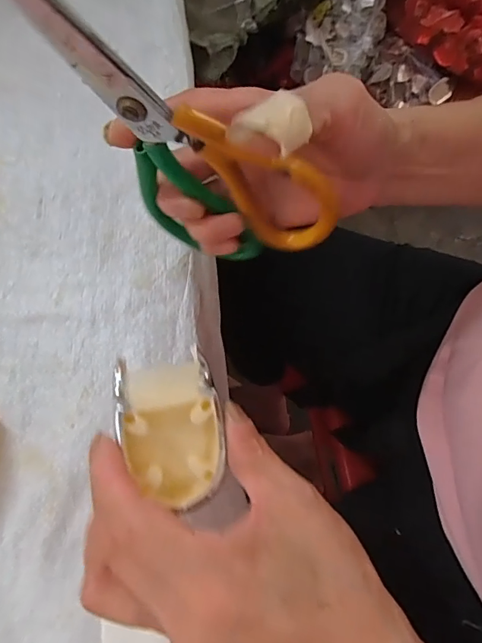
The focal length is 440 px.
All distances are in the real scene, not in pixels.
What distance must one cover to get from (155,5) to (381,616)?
395 millimetres

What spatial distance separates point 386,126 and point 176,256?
147 mm

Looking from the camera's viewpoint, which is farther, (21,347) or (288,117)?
(21,347)

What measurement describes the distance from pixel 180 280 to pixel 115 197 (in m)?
0.074

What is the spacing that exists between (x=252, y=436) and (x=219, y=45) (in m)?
0.888

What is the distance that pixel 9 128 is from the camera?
0.297 m

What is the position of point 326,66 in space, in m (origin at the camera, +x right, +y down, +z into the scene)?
(0.187, -0.561, 0.921)

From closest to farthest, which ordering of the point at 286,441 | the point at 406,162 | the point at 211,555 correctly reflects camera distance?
the point at 211,555
the point at 406,162
the point at 286,441

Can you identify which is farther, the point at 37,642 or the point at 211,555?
the point at 37,642

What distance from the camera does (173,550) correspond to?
0.519ft

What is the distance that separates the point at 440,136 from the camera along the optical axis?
0.228 meters

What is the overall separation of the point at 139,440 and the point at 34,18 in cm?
16.2

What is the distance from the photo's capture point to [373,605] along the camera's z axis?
0.568 feet

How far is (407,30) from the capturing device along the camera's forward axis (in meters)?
0.915

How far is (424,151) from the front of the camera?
0.748ft

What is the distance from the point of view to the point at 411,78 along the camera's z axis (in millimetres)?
914

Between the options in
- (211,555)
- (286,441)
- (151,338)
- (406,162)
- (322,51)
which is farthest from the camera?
(322,51)

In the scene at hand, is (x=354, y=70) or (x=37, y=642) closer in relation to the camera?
(x=37, y=642)

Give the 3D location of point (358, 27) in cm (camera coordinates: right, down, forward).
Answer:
(25.0, -63.3, 89.4)

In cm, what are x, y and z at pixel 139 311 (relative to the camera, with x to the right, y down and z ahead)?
(-6.3, -0.7, 27.0)

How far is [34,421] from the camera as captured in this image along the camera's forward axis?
258 mm

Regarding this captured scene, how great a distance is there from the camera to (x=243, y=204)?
214mm

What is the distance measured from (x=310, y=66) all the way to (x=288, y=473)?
38.51 inches
